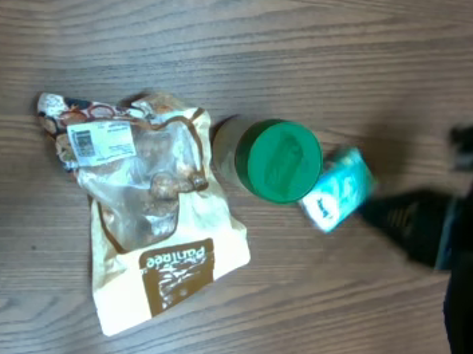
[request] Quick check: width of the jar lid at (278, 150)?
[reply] I'd put it at 0.069m.
